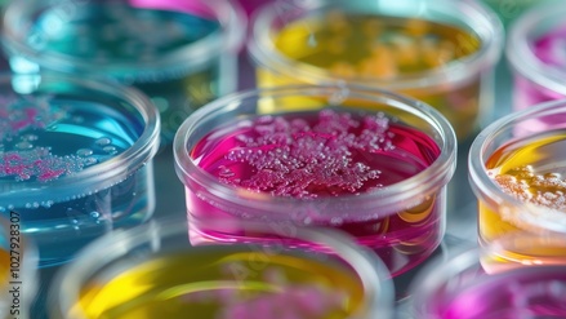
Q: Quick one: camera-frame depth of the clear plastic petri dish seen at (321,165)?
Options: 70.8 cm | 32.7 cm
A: 32.7 cm
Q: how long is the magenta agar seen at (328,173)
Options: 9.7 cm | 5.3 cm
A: 5.3 cm
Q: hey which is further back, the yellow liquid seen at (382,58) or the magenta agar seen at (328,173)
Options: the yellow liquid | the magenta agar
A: the yellow liquid
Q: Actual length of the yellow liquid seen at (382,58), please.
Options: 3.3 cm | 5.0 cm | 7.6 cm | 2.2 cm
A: 5.0 cm
